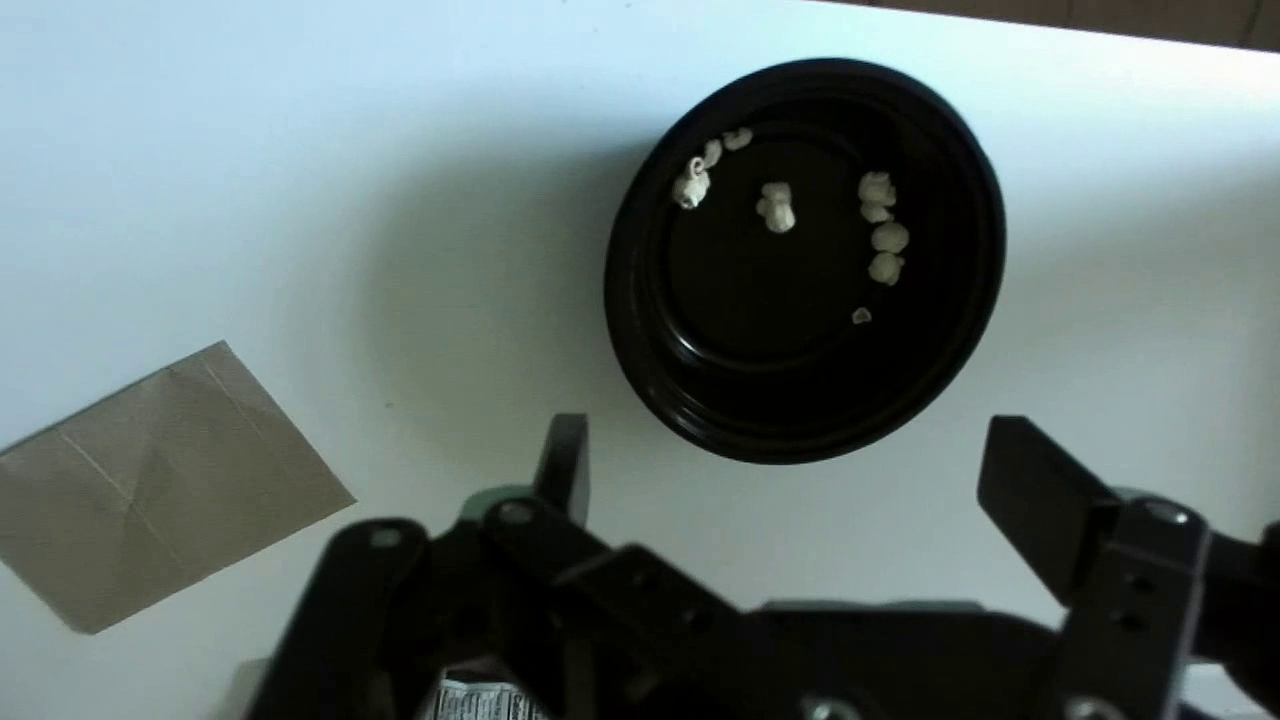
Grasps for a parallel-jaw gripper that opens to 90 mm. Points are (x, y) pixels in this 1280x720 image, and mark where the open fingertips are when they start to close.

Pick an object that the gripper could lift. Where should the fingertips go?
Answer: [[740, 476], [755, 357]]

